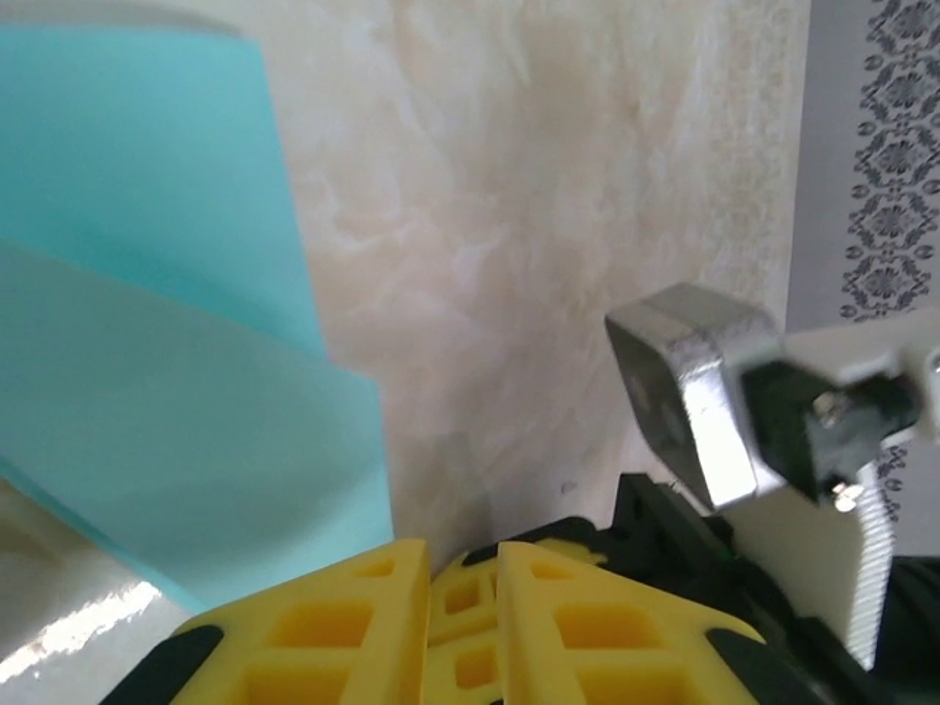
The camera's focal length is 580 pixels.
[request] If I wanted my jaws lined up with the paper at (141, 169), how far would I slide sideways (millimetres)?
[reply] Left by 52 millimetres
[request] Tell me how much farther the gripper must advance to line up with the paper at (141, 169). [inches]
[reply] About 1.0 inches
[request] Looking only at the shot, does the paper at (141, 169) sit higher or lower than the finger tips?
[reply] Higher
